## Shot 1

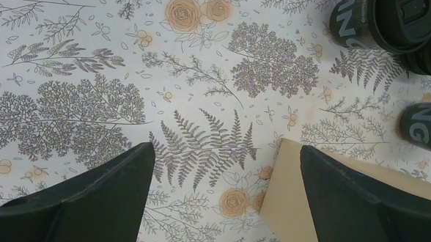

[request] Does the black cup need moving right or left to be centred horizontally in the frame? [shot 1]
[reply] left
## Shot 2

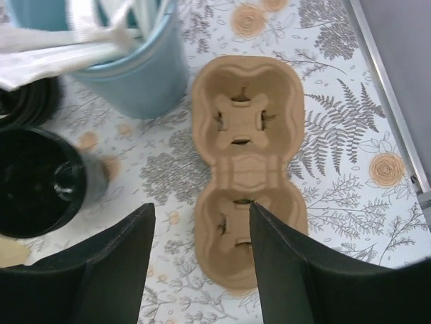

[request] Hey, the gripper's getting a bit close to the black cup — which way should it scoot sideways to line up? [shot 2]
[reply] left
